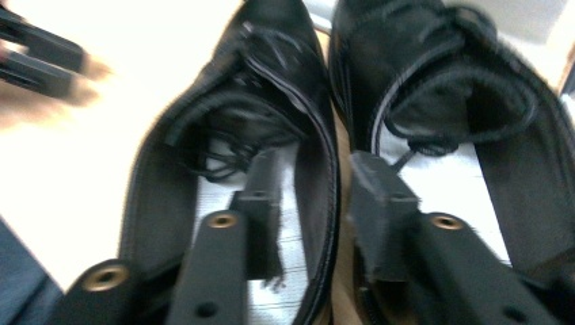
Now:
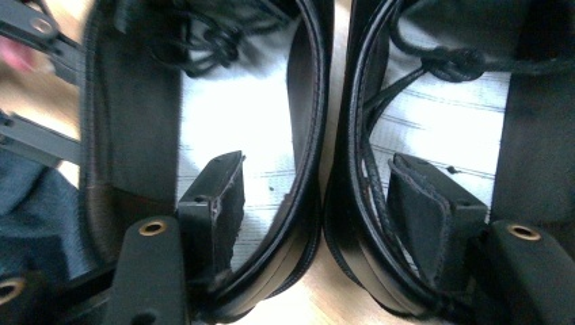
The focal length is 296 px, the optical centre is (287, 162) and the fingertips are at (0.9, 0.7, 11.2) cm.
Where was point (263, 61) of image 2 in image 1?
[274, 169]
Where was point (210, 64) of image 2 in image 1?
[231, 171]
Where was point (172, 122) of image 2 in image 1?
[189, 222]
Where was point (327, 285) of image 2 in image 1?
out of view
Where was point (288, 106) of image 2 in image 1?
[296, 206]
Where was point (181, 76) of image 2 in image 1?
[198, 182]
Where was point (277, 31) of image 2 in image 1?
[289, 145]
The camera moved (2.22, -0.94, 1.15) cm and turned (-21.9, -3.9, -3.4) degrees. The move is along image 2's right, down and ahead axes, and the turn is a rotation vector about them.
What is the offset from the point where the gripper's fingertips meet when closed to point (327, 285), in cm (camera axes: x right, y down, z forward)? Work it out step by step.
Same point in image 1: out of view, so can't triangulate
Estimated depth ≈ 16.1 cm
Right of the camera = (x - centre x) × depth / focal length = (327 - 287) × 16.1 / 296 = 2.2 cm
Down from the camera = (y - centre y) × depth / focal length = (285 - 162) × 16.1 / 296 = 6.7 cm
Offset = (right, down, depth) - fingertips = (2.2, 6.7, 16.1) - (0.9, 0.7, 11.2) = (1.3, 6.0, 4.9) cm
Would closing now pinch that exact spot? no
